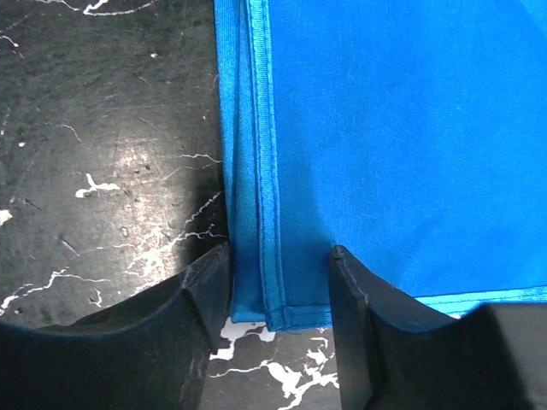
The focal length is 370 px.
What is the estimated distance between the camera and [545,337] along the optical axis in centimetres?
3.0

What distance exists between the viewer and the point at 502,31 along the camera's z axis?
0.479 feet

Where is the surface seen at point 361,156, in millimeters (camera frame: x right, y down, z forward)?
(36, -20, 149)

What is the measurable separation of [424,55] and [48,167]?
0.497ft

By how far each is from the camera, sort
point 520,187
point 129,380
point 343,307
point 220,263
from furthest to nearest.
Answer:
point 520,187 > point 220,263 > point 343,307 > point 129,380

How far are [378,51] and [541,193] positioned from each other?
9.5cm

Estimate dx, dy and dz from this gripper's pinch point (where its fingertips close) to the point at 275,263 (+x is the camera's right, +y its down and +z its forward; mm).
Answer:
(0, 5, 1)

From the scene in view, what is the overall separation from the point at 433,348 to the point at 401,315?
3.0 cm

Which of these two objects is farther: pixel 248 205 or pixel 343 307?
pixel 248 205

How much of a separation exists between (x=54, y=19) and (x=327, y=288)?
144 mm

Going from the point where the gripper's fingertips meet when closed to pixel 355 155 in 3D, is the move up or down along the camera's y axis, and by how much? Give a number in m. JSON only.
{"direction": "up", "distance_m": 0.039}

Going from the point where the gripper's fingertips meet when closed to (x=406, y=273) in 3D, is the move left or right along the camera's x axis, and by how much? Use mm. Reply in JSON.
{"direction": "right", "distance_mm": 56}

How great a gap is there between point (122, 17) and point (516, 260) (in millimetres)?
187

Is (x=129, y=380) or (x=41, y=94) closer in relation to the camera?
(x=129, y=380)

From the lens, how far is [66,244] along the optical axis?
0.15 metres

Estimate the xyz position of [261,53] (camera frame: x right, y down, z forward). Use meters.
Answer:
(-0.004, -0.056, 0.139)

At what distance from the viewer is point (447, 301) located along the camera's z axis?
156 millimetres

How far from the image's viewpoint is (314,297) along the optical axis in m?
0.15

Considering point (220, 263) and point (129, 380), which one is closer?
point (129, 380)

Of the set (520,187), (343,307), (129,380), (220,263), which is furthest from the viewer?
(520,187)

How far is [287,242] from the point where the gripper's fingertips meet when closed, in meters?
0.007

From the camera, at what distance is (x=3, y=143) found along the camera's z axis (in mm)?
140

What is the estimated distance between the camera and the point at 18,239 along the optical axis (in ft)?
0.48

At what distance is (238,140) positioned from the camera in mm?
143

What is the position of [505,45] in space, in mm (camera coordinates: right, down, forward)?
(96, -66, 147)

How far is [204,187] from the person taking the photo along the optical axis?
0.15m

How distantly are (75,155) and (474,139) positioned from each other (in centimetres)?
15.9
